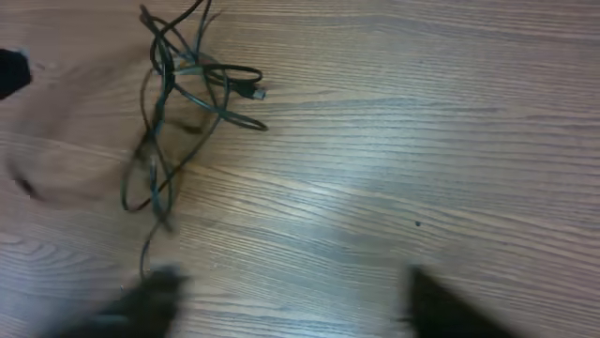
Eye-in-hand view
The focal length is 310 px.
Of the spot at pixel <419, 33> and the spot at pixel <46, 75>, the camera is farther from the spot at pixel <46, 75>.
In this image, the depth of the spot at pixel <420, 232> is roughly 0.361 meters.
Along the camera's viewing axis, the spot at pixel <128, 217> is 0.442 meters out.
The spot at pixel <87, 44> is at a depth of 0.472 meters.
Seen from the camera, the spot at pixel <41, 225> lies at a depth of 0.473 meters.
The camera is separated from the spot at pixel <195, 112> by 0.428 meters.
The direct distance between the spot at pixel <87, 44> and the spot at pixel <195, 112> works out to 0.222 meters.
